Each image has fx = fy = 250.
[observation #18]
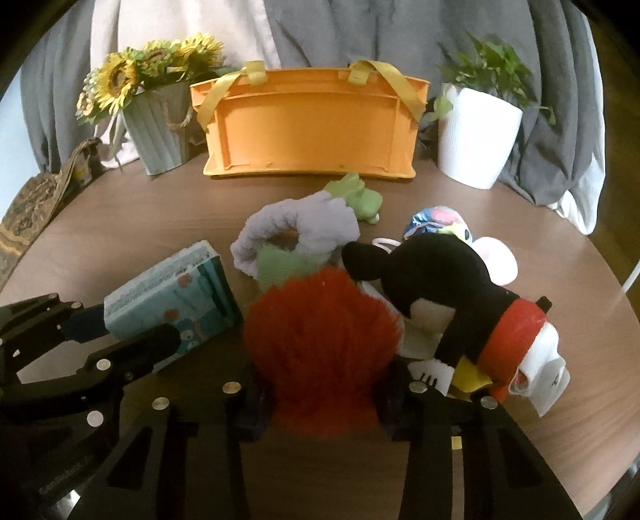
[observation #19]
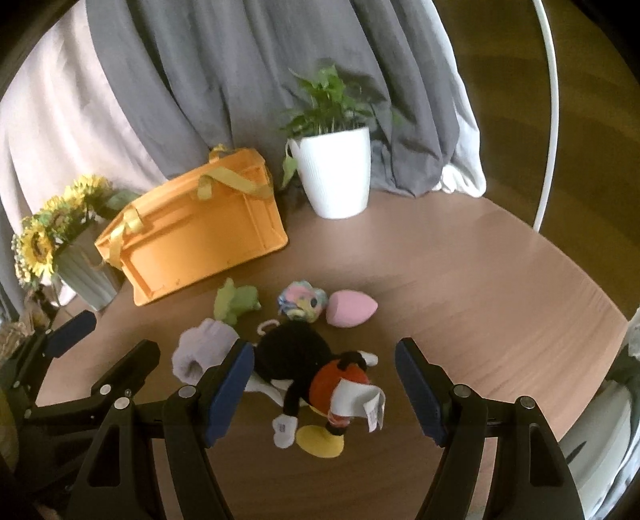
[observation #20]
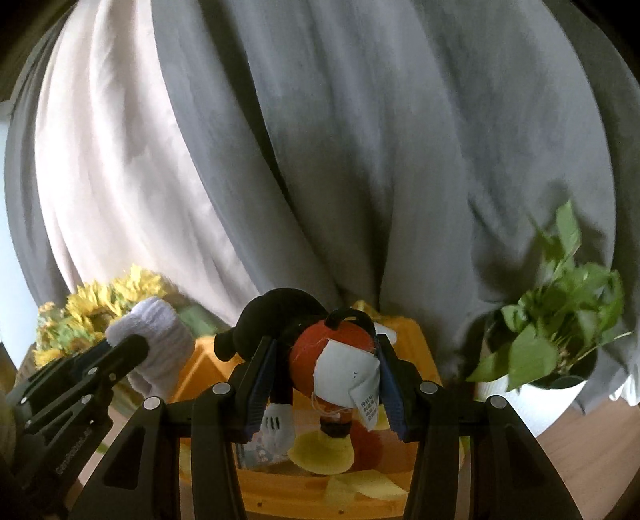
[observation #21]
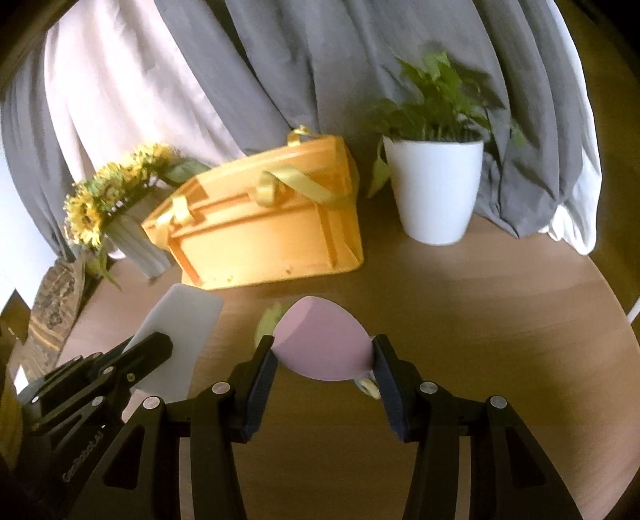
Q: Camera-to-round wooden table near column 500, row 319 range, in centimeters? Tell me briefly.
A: The depth is 21.8 cm.
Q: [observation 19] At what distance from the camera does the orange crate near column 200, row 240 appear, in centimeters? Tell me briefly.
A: Looks like 32.4 cm.
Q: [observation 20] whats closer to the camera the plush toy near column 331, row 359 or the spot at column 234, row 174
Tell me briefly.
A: The plush toy near column 331, row 359 is closest.
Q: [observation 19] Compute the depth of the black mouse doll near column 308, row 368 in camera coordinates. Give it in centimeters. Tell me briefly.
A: Maybe 16.9 cm.
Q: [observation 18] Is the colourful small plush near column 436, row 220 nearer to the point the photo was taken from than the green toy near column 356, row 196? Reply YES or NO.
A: YES
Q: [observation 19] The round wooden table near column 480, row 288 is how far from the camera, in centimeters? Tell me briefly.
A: It's roughly 25.6 cm from the lens.
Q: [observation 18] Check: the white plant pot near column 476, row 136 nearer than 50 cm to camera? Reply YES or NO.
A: YES
